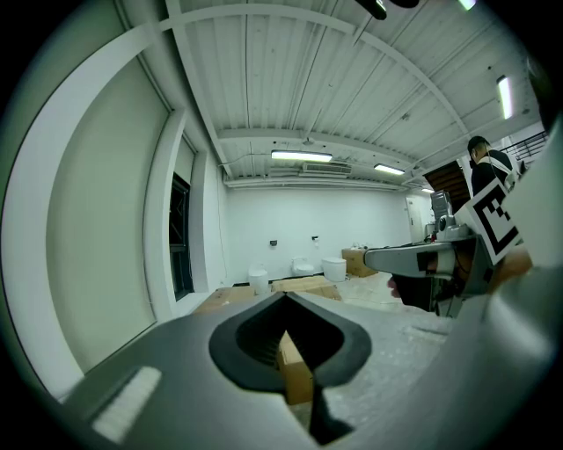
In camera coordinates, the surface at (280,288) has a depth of 1031 mm.
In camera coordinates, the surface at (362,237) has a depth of 3351 mm.
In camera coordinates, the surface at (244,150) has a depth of 2222 mm.
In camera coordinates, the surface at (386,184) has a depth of 3287 mm.
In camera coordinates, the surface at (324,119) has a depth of 1624 mm.
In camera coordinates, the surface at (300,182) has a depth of 2930 mm.
